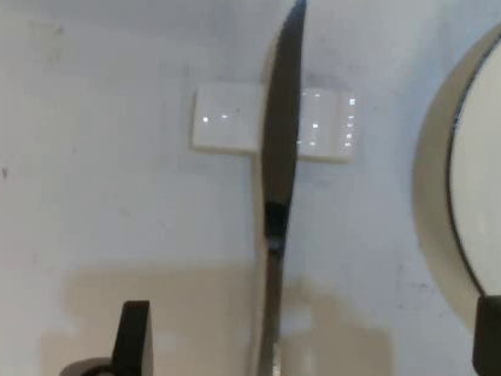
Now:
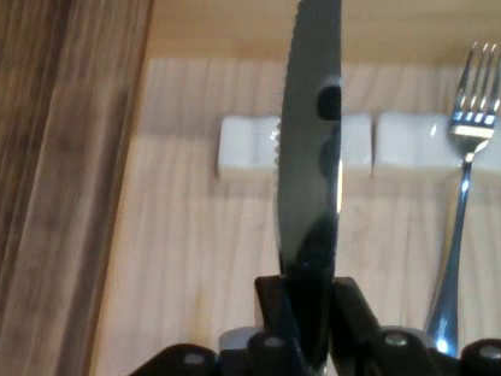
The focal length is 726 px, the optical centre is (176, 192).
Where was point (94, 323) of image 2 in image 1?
out of view
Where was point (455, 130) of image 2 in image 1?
out of view
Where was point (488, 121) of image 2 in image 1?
out of view
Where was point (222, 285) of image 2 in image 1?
out of view
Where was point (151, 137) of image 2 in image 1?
out of view
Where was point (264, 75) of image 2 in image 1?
out of view
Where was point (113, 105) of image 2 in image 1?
out of view
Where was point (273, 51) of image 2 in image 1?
out of view
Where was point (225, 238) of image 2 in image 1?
out of view
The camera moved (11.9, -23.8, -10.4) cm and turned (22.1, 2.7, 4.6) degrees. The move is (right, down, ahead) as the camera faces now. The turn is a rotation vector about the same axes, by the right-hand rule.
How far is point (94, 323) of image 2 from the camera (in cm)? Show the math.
Match in image 1: out of view, so can't triangulate
Depth by eye ≈ 39.5 cm
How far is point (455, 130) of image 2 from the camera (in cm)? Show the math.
Match in image 1: out of view, so can't triangulate
Depth by eye ≈ 47.9 cm
